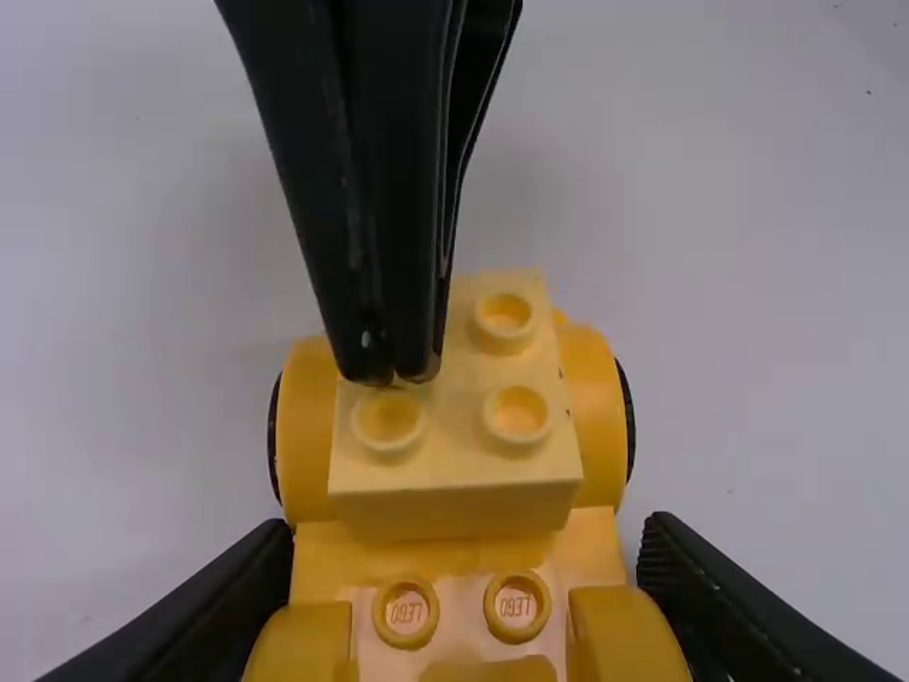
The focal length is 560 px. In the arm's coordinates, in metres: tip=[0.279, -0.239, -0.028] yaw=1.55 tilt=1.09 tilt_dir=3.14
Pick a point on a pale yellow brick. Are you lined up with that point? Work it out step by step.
Pale yellow brick: at (455, 475)
Spot straight below the gripper: (469, 547)
Offset right in the picture ≈ 0.000 m
Offset up in the picture ≈ -0.001 m
Picture right, in the arm's axes = (cos(yaw), sin(yaw)) = (cos(1.55), sin(1.55)) = (0.021, 1.000)
Picture up, in the arm's axes = (-sin(yaw), cos(yaw)) = (-1.000, 0.021)
Move = offset right · picture right + offset up · picture up = 0.000 · (0.021, 1.000) + (-0.001) · (-1.000, 0.021) = (0.001, 0.000) m
Goal = tip + move = (0.279, -0.239) + (0.001, 0.000) = (0.280, -0.239) m
Distance to move = √(0.001² + 0.000²) = 0.001 m
Lined up (within 0.02 m)? 0.001 < 0.02, so yes
